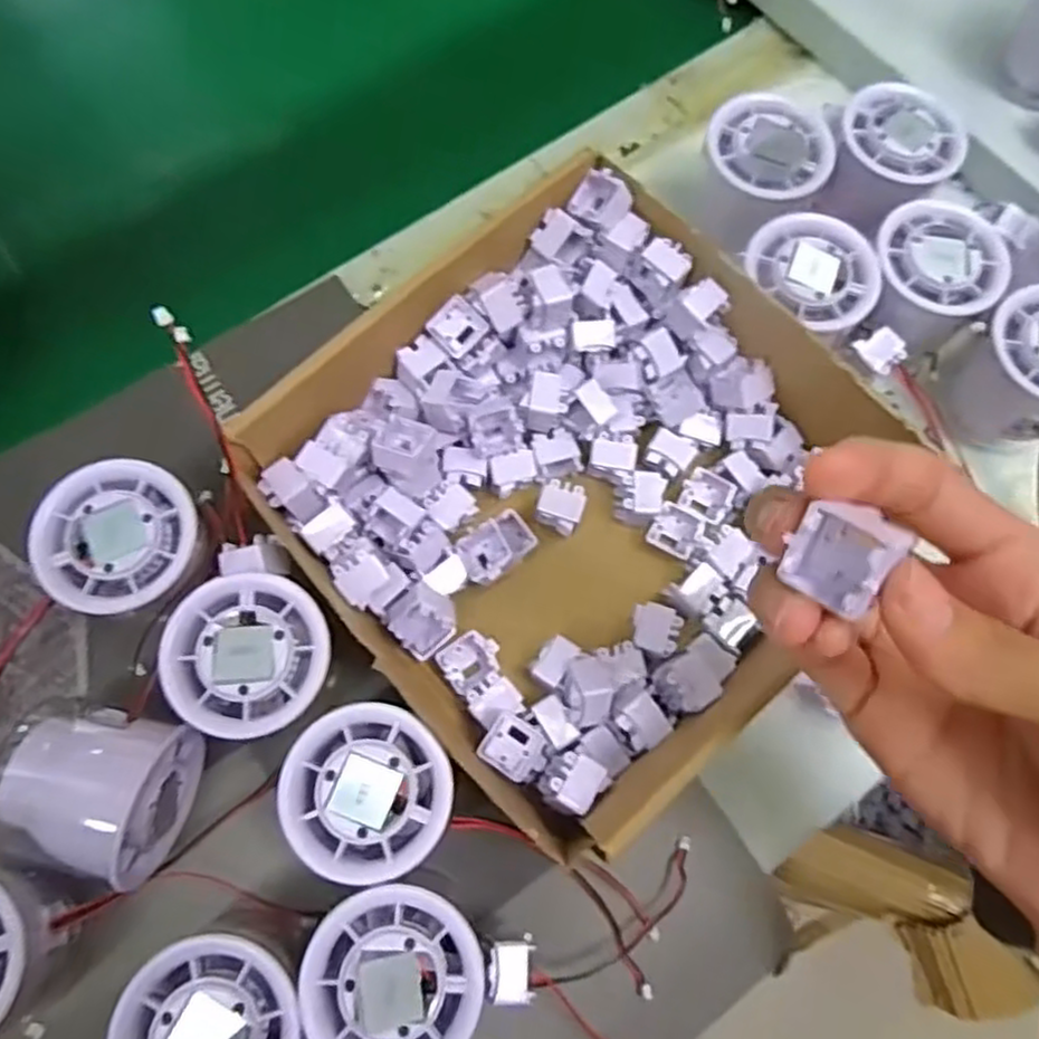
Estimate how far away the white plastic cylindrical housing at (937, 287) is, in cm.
36.6
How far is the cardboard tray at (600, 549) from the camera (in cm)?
33.1
